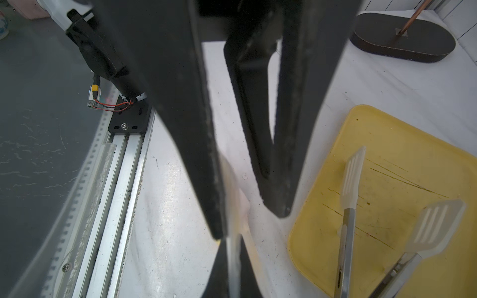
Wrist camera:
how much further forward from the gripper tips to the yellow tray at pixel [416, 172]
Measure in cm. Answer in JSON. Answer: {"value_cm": 17.2}
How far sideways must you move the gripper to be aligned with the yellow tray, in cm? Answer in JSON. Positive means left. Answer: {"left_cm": -30.6}
